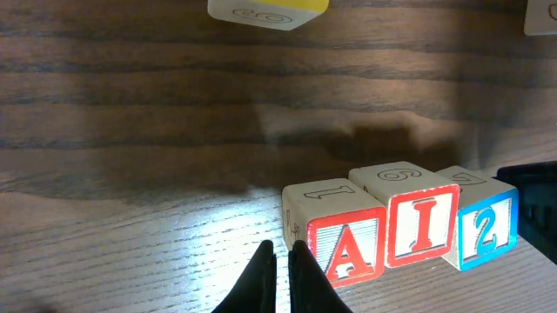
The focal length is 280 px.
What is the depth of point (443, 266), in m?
0.153
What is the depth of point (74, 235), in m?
0.099
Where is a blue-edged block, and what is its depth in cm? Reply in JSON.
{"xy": [484, 240], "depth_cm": 11.1}
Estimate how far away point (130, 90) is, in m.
0.093
